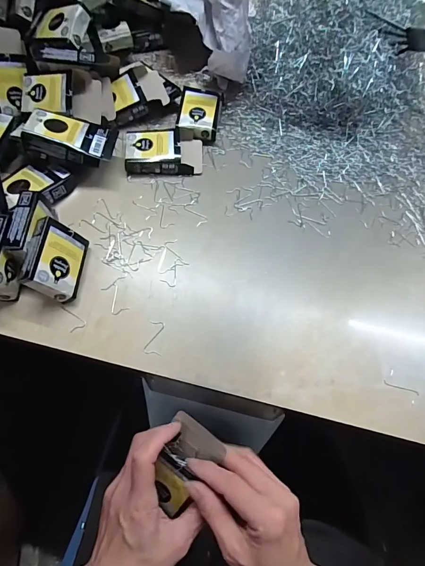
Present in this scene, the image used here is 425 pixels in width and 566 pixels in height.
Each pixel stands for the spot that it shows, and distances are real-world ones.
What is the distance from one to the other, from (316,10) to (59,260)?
0.45 m

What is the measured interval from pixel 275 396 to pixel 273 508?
0.340 feet

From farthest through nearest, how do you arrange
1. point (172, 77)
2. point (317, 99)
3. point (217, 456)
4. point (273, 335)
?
point (172, 77) > point (317, 99) > point (273, 335) > point (217, 456)

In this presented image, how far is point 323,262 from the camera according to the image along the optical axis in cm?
41.5

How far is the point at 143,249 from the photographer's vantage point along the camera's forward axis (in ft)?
1.33

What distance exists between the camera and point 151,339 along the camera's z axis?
0.36 metres

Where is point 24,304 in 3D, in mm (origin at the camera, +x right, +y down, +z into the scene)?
(-204, 24, 374)

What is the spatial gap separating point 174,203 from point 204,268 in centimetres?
10.1

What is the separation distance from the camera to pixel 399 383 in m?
0.36

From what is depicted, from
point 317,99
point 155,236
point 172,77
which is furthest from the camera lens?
point 172,77

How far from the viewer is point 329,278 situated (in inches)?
16.04

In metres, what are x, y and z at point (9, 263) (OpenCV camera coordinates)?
(-0.206, -0.019, 0.351)

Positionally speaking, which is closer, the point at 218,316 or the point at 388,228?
the point at 218,316

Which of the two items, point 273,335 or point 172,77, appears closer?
point 273,335

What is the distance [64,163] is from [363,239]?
38.4 cm

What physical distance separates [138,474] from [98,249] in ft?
0.79

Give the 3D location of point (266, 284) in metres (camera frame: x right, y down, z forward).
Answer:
(0.062, 0.002, 0.395)

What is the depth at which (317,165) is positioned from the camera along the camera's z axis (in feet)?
1.54

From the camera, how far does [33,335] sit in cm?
35.9

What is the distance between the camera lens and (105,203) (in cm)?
43.0

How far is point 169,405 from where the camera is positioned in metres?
0.37

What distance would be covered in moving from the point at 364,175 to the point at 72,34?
0.41 metres
